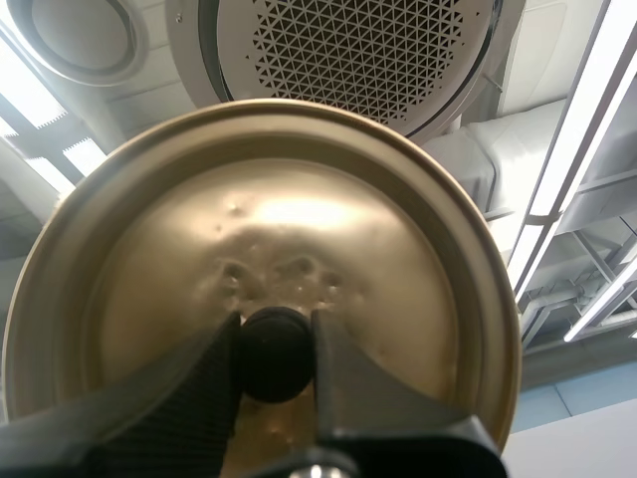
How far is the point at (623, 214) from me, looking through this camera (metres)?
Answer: 2.172 metres.
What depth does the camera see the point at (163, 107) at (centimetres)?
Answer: The point at (163, 107) sits about 165.8 centimetres away.
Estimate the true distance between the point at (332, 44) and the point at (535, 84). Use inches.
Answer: The distance is about 50.6 inches.
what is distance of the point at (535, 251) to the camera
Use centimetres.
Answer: Around 215.1 centimetres.
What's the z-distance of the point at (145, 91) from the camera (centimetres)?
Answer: The point at (145, 91) sits about 158.4 centimetres away.
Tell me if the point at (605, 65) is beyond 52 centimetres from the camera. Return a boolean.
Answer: true
